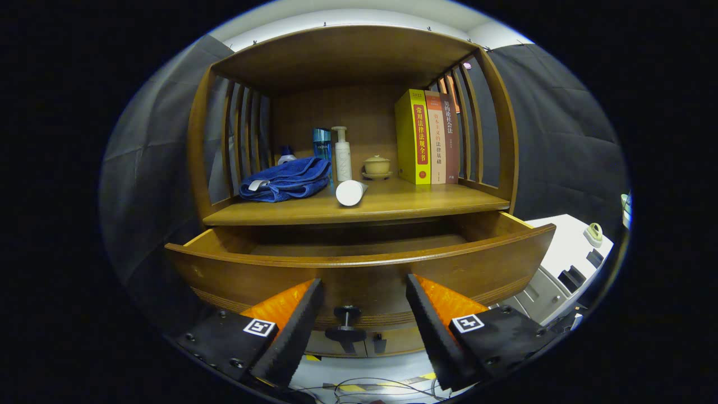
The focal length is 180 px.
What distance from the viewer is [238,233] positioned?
347mm

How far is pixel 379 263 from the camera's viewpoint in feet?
0.483

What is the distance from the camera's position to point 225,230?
0.304 metres

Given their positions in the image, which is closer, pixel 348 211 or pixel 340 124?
pixel 348 211

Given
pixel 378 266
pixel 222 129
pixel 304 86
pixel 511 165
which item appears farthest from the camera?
pixel 304 86

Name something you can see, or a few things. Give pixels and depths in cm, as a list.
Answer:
- folded blue towel (285,180): 34.8 cm
- blue bottle (322,145): 51.5 cm
- small lidded cup (376,166): 52.0 cm
- white pump bottle (342,154): 54.5 cm
- white tube (351,192): 27.4 cm
- countertop (392,209): 26.4 cm

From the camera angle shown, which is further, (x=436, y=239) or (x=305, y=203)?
(x=436, y=239)

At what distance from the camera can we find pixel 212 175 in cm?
73.0

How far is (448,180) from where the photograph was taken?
44.2cm

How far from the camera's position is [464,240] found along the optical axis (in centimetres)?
37.4

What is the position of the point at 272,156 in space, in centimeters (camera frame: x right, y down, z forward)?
(-32.4, -21.4, 56.8)

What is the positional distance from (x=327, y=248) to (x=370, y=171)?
284 mm

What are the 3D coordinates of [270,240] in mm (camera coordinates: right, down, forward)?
(-250, 95, 441)

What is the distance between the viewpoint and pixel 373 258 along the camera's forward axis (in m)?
0.152

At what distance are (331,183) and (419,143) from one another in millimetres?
279

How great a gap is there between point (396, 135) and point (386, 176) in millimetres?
184

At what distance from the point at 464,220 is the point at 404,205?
8.12 inches

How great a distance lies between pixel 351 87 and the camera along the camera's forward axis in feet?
1.685
